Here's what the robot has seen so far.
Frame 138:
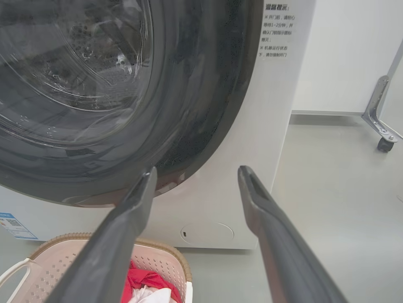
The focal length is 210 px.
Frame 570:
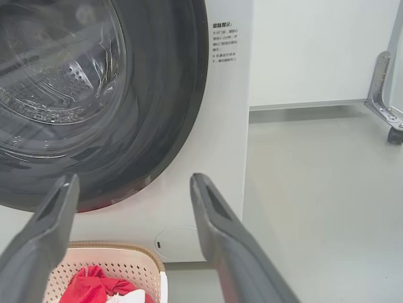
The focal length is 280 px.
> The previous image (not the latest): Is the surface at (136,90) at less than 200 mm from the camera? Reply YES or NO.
NO
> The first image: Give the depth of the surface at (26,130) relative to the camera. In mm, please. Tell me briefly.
Estimated at 311 mm.
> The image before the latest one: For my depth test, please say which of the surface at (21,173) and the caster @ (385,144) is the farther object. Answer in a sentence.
The caster @ (385,144) is the farther one.
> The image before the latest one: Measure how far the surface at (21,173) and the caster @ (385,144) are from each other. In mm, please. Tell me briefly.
roughly 1090 mm
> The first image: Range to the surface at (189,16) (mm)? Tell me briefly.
Roughly 198 mm.
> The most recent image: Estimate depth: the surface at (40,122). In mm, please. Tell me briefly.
Somewhere near 424 mm.
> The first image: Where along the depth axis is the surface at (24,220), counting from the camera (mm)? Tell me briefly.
Estimated at 424 mm.
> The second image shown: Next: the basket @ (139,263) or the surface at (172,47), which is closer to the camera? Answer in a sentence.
It looks like the surface at (172,47) is nearer.
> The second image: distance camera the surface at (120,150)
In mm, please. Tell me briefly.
Roughly 403 mm from the viewpoint.
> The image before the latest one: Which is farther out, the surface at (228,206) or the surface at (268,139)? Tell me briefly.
Farther: the surface at (228,206)
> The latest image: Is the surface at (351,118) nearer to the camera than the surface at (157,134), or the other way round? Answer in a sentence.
It looks like the surface at (157,134) is nearer.
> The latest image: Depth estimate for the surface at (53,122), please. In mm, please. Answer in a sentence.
I'd say 423 mm.
